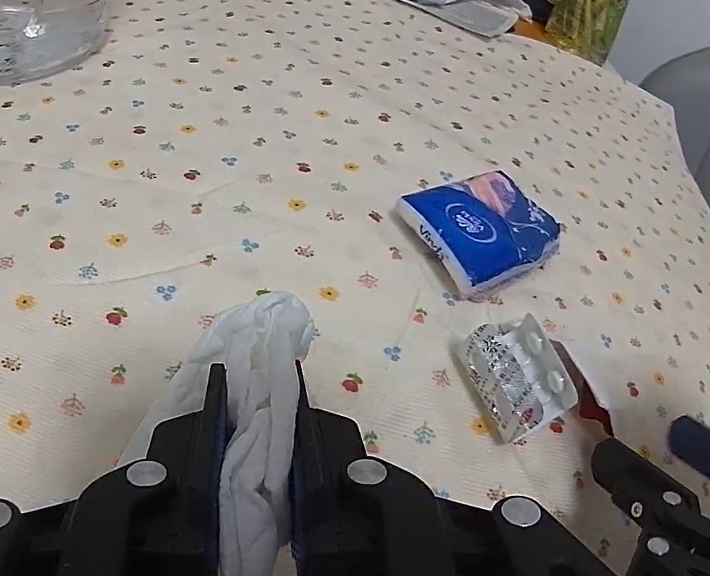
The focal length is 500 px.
Query: In this photo, does the crumpled white tissue @ (262, 381) lie less than 3.3 inches from the point the shot was taken from?
Result: No.
Query: Is it the case that point (499, 484) is closer to the camera than point (379, 172)?
Result: Yes.
Query: Determine whether the flowered tablecloth @ (6, 260) is located at a distance greater than 5.2 inches from the camera.
Result: Yes.
Query: Point (282, 342) vs point (558, 199): is the first one nearer the camera?
Result: Yes.
Query: how far away is point (362, 183) from the camera in this shot
Answer in inches.
Result: Around 9.9 inches.
Query: How far would I have to move to get from the flowered tablecloth @ (6, 260) to point (282, 342) in a straight line, in inches?
Result: Around 5.4 inches.
Query: Looking at this photo, what's the depth of point (60, 110), in inches?
Result: Around 9.2 inches.
